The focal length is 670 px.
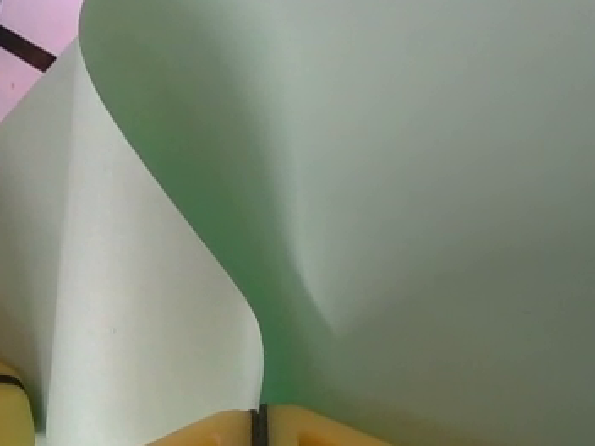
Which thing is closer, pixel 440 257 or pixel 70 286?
pixel 440 257

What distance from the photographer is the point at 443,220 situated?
0.085m

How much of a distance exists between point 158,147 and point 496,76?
5.4 centimetres

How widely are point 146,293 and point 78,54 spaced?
0.044 meters

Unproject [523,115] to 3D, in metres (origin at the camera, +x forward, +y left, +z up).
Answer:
(0.079, -0.026, 0.012)

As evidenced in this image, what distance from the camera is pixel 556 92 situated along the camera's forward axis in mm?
77

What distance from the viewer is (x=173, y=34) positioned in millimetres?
102

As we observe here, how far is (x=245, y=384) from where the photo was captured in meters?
0.103

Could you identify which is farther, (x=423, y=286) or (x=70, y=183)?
(x=70, y=183)

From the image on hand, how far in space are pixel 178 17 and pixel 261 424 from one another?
2.39 inches

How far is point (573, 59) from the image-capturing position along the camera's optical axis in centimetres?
7.6

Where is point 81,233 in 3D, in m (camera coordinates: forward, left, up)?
(0.118, 0.039, -0.002)

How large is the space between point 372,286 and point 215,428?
28mm

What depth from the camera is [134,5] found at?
10.5 centimetres

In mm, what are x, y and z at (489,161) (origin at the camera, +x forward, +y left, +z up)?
(81, -23, 7)

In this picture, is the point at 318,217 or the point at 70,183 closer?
the point at 318,217

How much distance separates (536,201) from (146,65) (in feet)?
0.205

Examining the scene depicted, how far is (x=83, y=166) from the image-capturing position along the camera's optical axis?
11.7 cm

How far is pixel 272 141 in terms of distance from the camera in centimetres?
9.5

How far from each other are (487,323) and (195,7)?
6.1 centimetres

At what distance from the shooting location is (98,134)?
11.4cm
